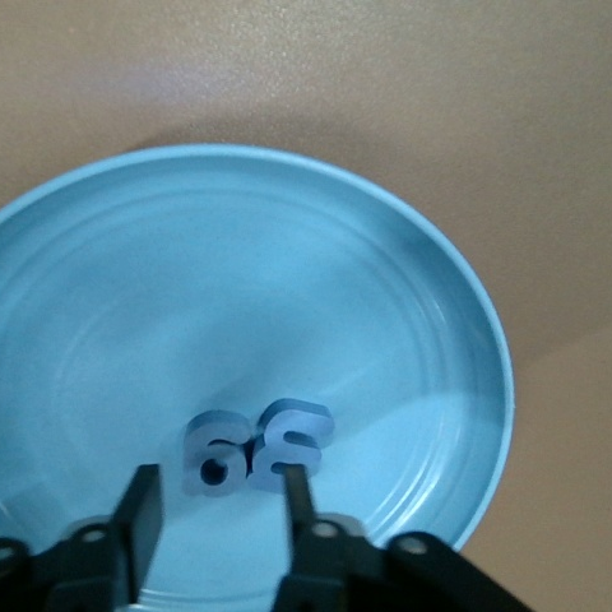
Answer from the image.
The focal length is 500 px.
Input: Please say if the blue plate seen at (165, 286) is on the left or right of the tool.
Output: left
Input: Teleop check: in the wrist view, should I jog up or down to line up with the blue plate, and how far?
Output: up 2.6 inches
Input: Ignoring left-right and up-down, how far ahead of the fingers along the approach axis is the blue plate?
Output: approx. 0.2 inches
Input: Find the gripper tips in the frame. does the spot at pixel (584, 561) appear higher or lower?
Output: lower
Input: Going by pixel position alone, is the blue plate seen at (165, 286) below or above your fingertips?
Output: above
